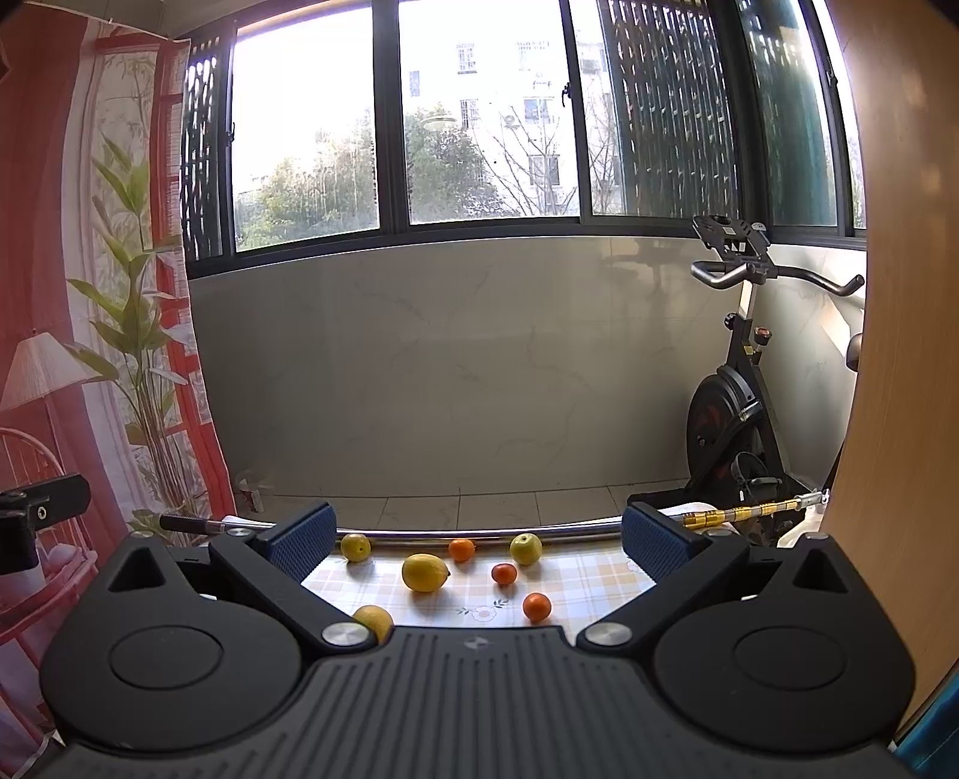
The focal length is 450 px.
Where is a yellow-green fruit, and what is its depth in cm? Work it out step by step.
Pixel: (424, 571)
Endpoints: (401, 573), (449, 573)
Apparent span = 449 − 401 = 48 px
Real span ≈ 6.4 cm
Depth = focal length × real span / apparent span = 450 × 6.4 / 48 = 60.0 cm
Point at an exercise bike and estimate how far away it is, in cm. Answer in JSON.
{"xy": [737, 464], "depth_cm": 88.6}
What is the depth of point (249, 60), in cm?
138.9
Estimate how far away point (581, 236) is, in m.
1.464
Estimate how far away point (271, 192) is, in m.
1.590
